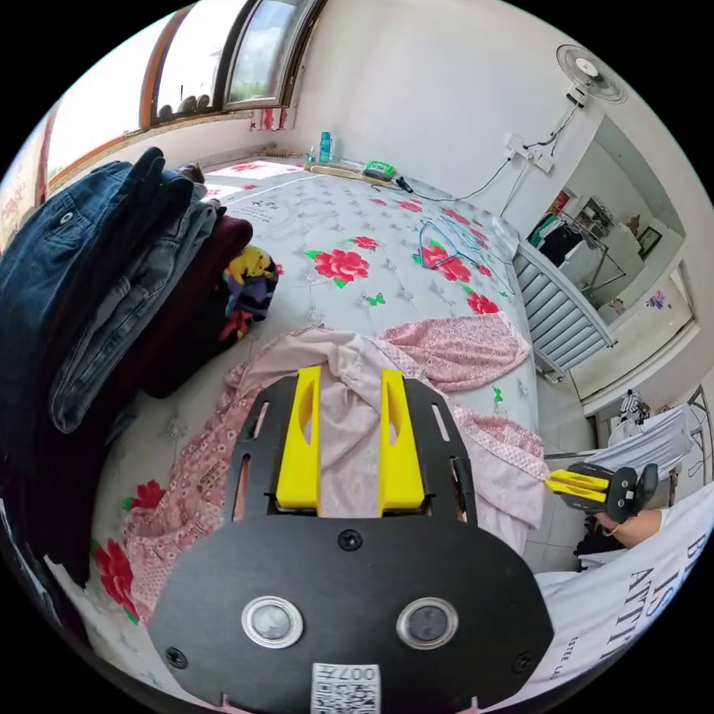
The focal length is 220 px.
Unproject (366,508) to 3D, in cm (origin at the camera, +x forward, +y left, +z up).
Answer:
(21.8, -1.2, -17.4)

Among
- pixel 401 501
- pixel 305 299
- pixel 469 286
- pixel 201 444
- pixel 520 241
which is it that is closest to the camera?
pixel 401 501

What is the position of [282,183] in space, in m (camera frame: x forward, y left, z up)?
(0.759, 0.320, 0.754)

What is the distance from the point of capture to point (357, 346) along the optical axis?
0.317 m

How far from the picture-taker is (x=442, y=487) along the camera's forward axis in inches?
2.45

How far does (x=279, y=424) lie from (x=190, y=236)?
244 millimetres

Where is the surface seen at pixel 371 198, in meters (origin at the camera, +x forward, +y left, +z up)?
(0.823, -0.063, 0.693)

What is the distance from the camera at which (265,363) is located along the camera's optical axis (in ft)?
0.936

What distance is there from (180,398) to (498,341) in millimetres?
636

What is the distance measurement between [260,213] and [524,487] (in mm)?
939

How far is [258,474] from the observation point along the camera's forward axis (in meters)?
0.063

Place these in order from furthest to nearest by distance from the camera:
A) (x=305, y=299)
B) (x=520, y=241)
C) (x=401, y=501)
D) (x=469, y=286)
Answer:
(x=520, y=241)
(x=469, y=286)
(x=305, y=299)
(x=401, y=501)

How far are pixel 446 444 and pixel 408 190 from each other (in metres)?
1.381

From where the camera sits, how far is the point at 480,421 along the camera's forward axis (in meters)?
0.330

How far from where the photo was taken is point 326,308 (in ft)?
1.287

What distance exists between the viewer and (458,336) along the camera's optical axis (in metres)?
0.439

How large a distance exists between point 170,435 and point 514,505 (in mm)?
529

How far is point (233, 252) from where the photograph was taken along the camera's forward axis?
0.788 ft

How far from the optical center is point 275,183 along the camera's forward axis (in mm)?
752

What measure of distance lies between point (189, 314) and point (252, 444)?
0.802ft

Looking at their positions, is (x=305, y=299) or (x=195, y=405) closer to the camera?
(x=195, y=405)

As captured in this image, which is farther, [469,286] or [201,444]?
[469,286]

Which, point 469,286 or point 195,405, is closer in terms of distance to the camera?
point 195,405
